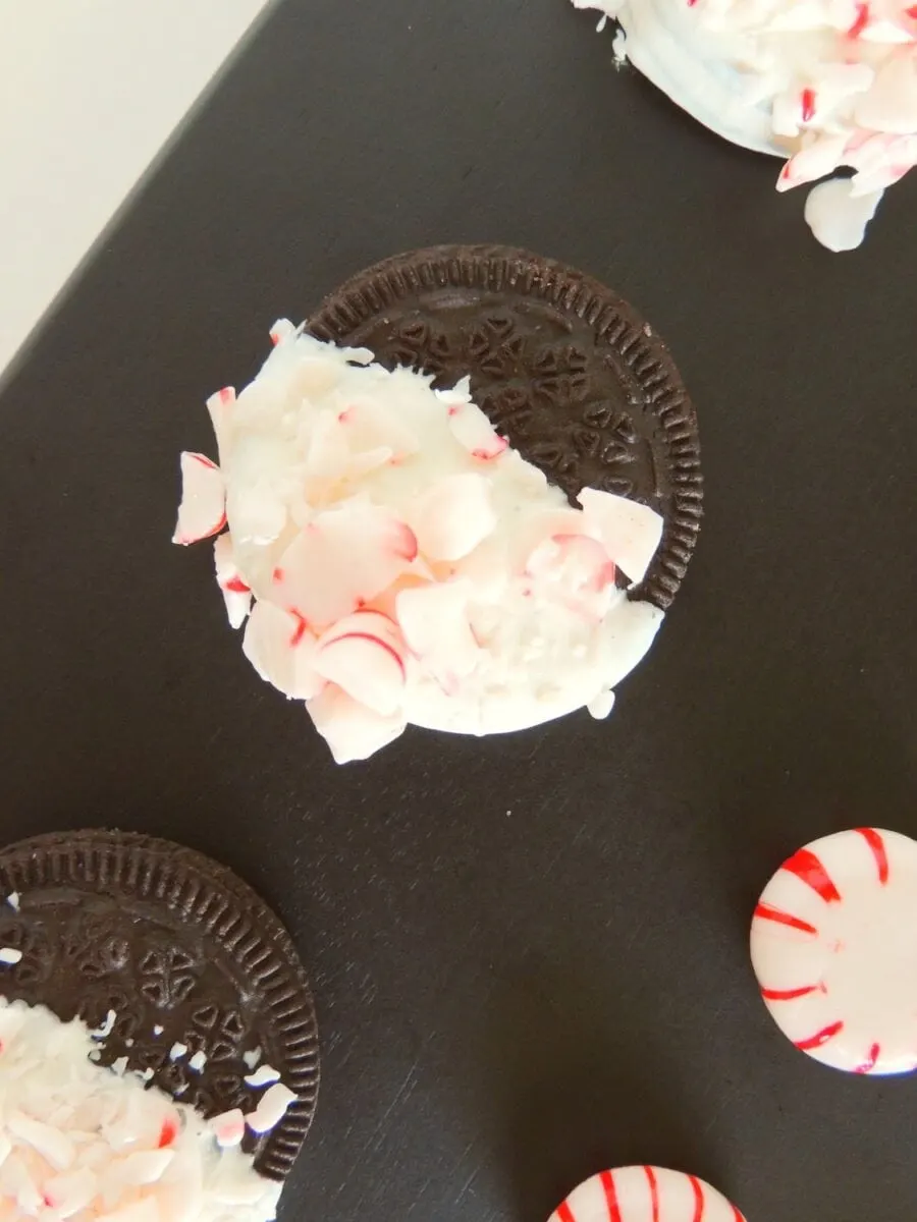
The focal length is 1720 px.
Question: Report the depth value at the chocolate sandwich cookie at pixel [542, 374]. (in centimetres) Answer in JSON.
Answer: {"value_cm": 16.9}

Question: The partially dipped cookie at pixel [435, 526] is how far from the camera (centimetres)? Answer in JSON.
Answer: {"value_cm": 14.8}

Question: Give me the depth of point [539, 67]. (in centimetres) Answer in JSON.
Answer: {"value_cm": 18.1}

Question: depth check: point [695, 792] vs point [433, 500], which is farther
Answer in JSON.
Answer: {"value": "point [695, 792]"}

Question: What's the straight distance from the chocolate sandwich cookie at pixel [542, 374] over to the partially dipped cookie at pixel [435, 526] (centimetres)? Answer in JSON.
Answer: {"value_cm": 2.8}

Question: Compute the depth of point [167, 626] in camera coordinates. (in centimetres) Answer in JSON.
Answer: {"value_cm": 18.1}

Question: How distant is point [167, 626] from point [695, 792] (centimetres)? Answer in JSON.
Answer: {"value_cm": 5.8}

